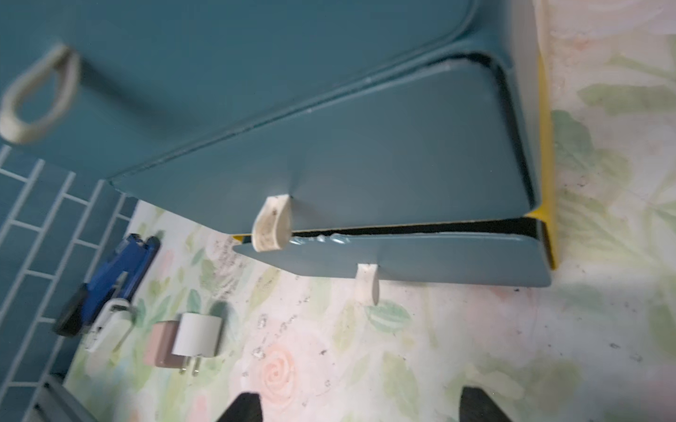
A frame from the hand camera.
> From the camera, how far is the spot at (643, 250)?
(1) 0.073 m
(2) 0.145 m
2
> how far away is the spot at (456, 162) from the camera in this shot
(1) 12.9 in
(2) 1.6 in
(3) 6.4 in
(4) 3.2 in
4
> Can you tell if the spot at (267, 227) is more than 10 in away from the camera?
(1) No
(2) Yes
1
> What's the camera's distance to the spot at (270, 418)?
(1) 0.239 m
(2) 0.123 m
1
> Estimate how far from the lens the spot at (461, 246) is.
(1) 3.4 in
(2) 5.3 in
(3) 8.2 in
2
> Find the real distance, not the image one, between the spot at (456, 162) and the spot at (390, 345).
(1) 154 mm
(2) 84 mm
1
